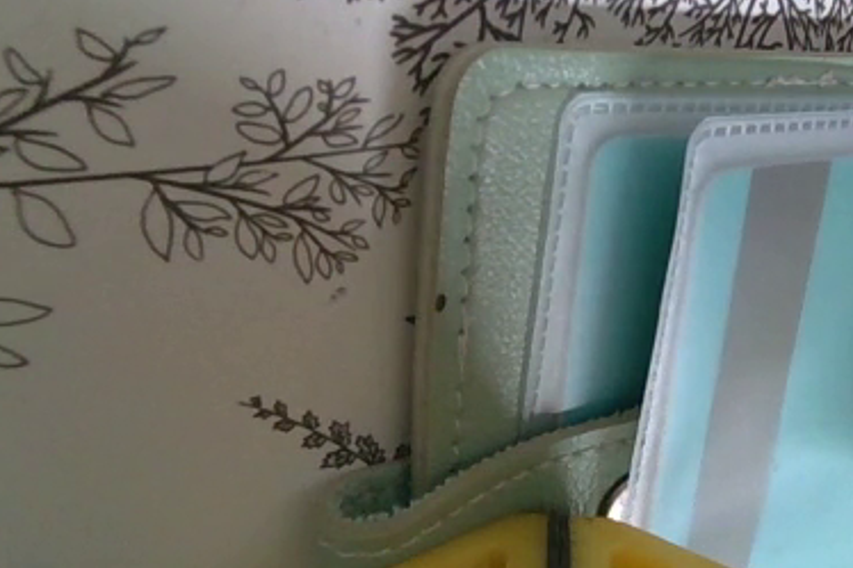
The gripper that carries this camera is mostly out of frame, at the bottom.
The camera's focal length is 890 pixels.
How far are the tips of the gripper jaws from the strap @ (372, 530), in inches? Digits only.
0.8
